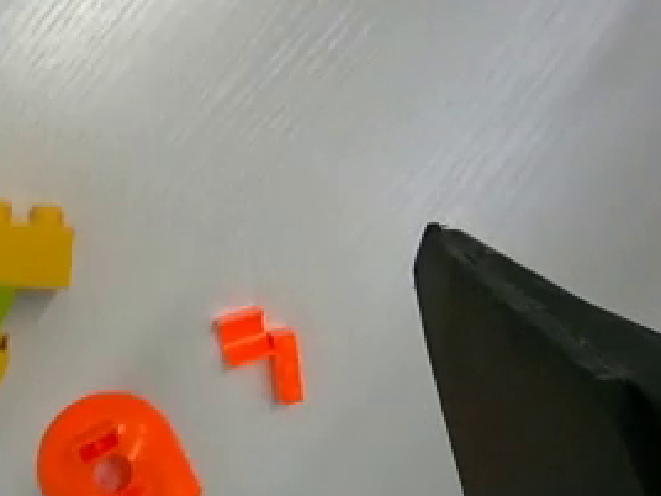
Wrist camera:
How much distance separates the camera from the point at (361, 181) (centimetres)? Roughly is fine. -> Approximately 35 centimetres.
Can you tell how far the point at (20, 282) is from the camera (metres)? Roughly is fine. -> Approximately 0.28 metres.
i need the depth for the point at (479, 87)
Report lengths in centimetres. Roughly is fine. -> Approximately 36 centimetres.
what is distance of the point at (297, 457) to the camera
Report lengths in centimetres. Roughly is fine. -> Approximately 35 centimetres.
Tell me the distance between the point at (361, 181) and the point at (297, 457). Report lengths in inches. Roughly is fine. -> Approximately 4 inches.
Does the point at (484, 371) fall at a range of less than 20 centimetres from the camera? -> Yes.
